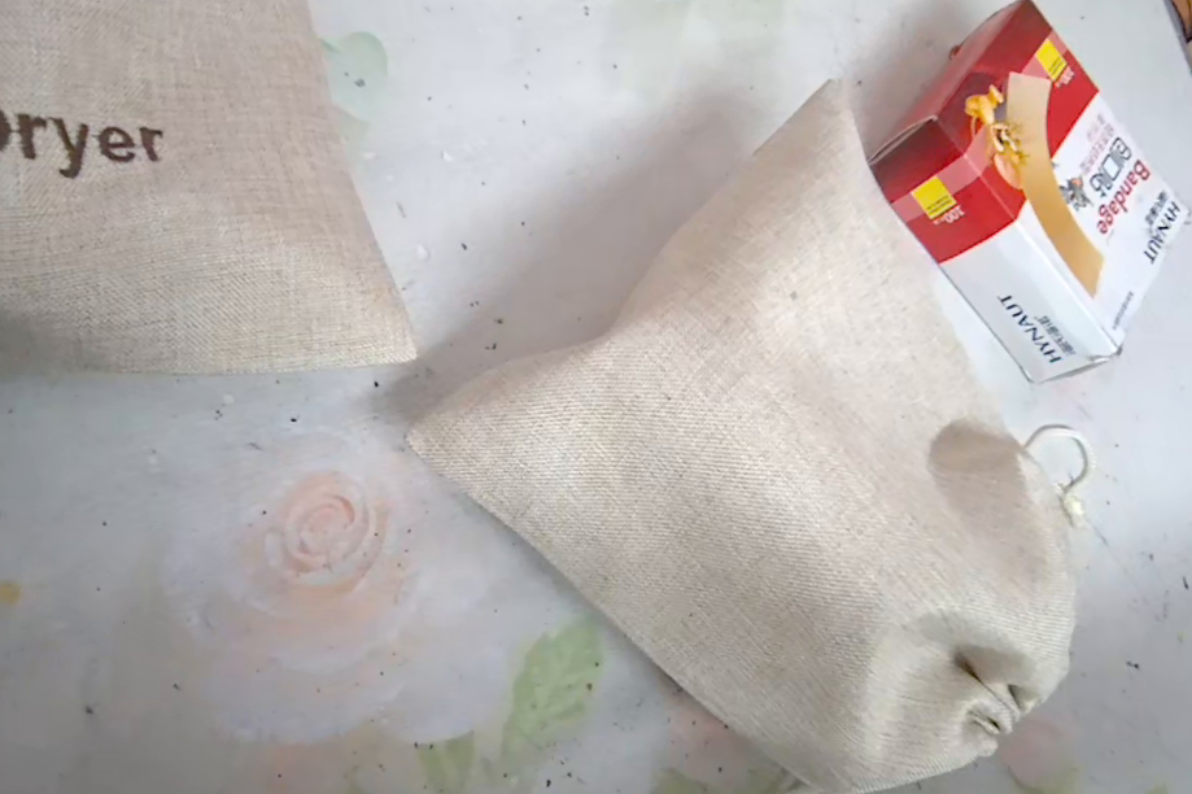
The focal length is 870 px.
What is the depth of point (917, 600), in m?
0.257
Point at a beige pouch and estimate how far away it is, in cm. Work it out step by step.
Pixel: (762, 471)
Opposite edges: (639, 284), (1007, 728)
Apparent span = sqrt((1007 - 639)^2 + (728 - 284)^2) = 577 px
Real span ≈ 18.9 cm
Depth = focal length * real span / apparent span = 870 * 18.9 / 577 = 28.5 cm
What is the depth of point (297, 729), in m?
0.270
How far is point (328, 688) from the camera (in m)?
0.276
